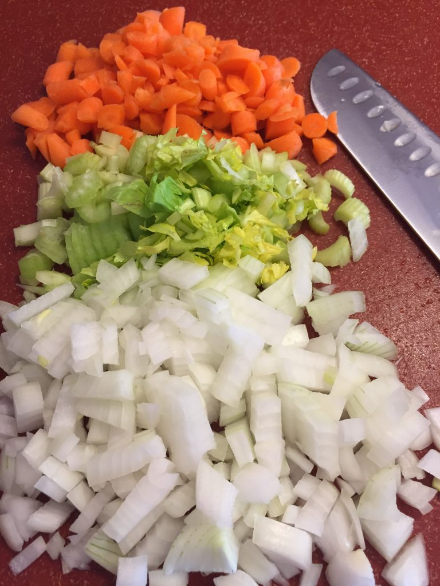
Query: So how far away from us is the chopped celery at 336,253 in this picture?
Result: about 45.3 centimetres
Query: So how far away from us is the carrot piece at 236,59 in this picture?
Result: about 46.3 centimetres
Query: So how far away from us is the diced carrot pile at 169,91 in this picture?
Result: about 45.7 centimetres
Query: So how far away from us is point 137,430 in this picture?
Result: about 40.9 centimetres
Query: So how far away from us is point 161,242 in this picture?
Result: about 42.2 centimetres
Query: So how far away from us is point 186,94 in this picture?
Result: about 45.6 centimetres
